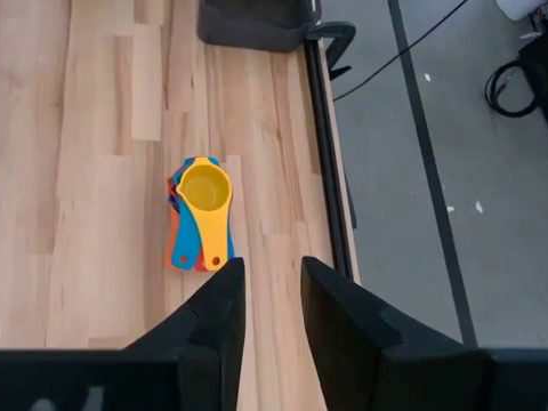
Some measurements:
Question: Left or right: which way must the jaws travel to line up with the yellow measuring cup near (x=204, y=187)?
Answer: My answer: left.

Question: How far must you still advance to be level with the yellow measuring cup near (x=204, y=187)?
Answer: Close to 356 mm.

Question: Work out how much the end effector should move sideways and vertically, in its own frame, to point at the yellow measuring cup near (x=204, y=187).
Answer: Move 57 mm to the left and 86 mm down.

